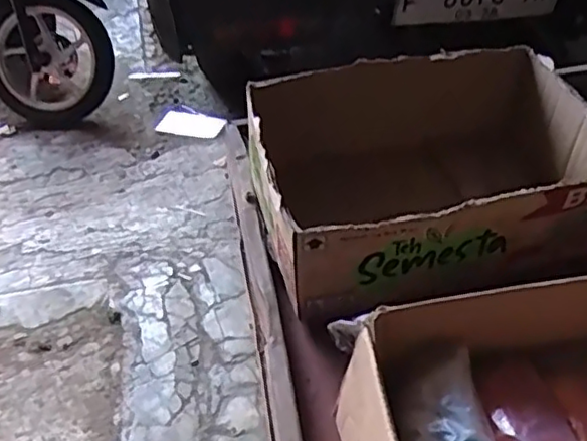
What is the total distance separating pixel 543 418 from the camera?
19.82 inches

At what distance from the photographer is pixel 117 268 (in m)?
1.81

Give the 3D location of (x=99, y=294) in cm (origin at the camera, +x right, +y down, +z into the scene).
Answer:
(-51.2, 19.5, 173.6)

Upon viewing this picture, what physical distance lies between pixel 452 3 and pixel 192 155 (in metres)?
1.04

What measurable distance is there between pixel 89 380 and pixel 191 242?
49.4 centimetres

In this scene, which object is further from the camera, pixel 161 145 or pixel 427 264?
pixel 161 145

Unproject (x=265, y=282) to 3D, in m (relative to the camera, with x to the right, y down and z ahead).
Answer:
(-0.029, 0.065, 0.682)

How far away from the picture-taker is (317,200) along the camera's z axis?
0.85 m

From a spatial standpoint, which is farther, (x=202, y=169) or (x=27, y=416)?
(x=202, y=169)

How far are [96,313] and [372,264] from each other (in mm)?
1231

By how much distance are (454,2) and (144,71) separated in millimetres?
1506

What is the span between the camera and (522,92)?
2.706 feet

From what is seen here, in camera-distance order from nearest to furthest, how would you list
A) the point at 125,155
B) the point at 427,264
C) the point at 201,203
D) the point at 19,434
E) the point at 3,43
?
the point at 427,264 < the point at 19,434 < the point at 201,203 < the point at 125,155 < the point at 3,43

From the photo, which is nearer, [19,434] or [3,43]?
[19,434]

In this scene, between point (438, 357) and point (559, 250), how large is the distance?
240mm

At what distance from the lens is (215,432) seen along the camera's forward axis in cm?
140.1

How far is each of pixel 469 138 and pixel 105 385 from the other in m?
1.06

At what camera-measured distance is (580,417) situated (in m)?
0.51

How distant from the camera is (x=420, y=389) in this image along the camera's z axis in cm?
52.9

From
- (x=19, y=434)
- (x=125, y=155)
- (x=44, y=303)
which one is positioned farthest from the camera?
(x=125, y=155)

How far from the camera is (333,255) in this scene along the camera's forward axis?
60.0cm

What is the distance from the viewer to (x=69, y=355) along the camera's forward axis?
5.238ft

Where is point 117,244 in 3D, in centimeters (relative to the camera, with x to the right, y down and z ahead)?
(-50.5, 6.8, 188.6)
